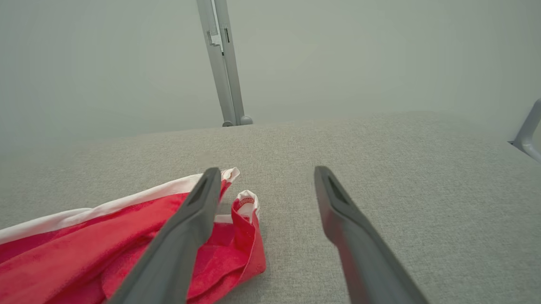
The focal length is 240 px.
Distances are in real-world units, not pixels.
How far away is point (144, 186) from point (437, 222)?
0.339 metres

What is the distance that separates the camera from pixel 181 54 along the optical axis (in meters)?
0.639

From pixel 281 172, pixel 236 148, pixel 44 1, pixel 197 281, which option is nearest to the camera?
pixel 197 281

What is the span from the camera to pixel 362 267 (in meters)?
0.065

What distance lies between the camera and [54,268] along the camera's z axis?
17.1cm

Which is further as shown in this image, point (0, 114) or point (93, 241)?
point (0, 114)

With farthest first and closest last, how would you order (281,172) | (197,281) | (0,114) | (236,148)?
(0,114) → (236,148) → (281,172) → (197,281)

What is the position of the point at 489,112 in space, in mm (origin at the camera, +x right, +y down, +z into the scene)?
(688, -125, 751)

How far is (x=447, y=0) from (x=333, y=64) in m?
0.306

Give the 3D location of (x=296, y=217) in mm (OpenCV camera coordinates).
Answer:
(28, 69, 247)

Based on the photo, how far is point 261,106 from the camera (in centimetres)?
74.3

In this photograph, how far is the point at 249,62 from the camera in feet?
2.198

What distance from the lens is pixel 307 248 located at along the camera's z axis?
8.58 inches

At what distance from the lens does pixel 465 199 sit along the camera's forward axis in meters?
0.256

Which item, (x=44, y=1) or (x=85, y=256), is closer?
(x=85, y=256)

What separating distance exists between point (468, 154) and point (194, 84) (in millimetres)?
643

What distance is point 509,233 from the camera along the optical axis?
221 millimetres

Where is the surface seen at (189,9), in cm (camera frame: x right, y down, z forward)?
(-20.3, -36.0, 58.4)

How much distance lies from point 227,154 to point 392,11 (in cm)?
57.5

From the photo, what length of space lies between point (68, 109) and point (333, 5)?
33.65 inches

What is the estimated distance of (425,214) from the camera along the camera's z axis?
0.243 m

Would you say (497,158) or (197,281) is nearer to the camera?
(197,281)

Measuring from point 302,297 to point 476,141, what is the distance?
13.65 inches
